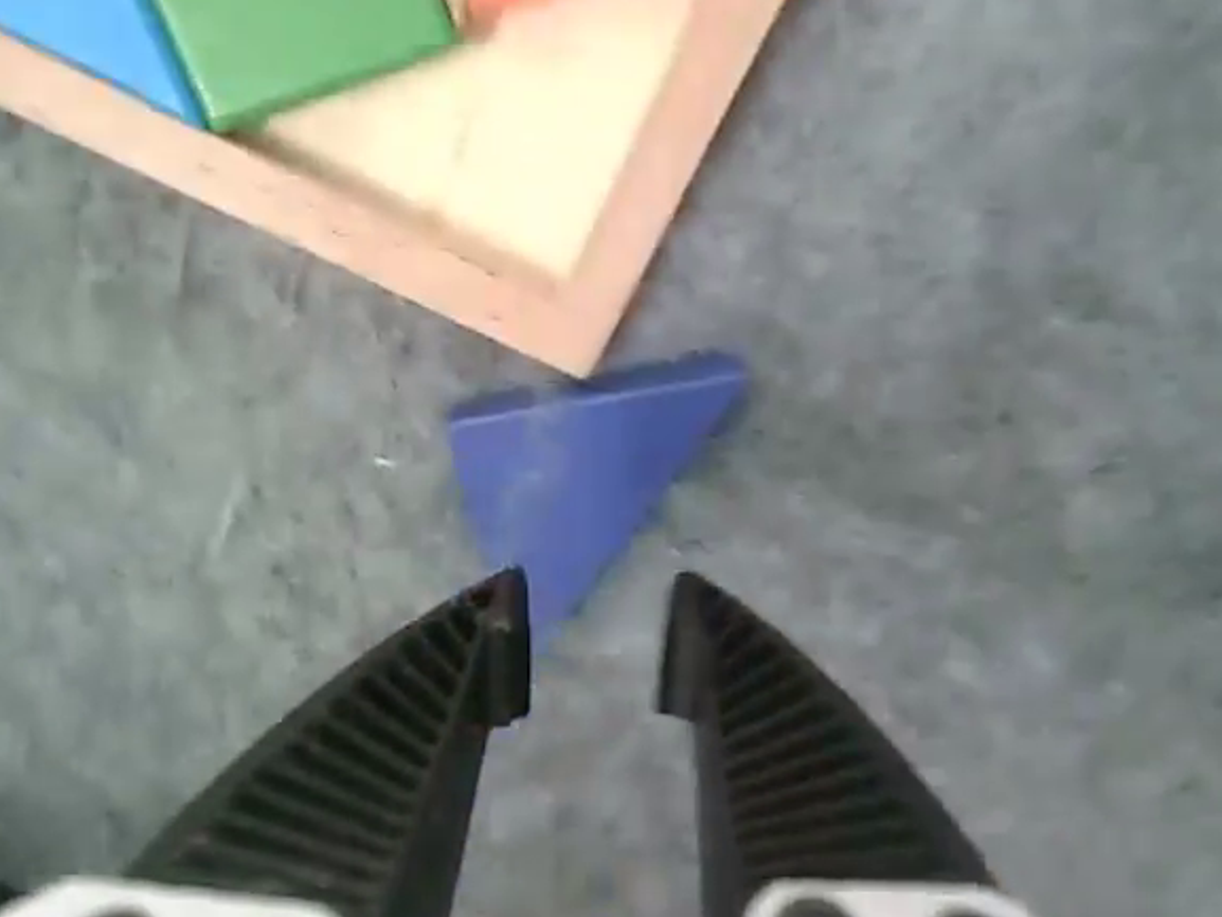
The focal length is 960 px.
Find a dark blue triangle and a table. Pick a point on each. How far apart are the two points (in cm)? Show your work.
Dark blue triangle: at (581, 462), depth: about 15.4 cm
Table: at (1011, 365), depth: about 15.5 cm
Gap in the image plane: about 7.1 cm
Depth gap = 15.5 - 15.4 = 0.1 cm
Straight-line distance = sqrt(gap in the image plane^2 + depth gap^2) = sqrt(7.1^2 + 0.1^2) = 7.1 cm
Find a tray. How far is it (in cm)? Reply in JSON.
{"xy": [670, 185], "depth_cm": 13.6}
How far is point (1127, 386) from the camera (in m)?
0.16
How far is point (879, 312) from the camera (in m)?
0.15
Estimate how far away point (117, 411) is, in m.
0.16
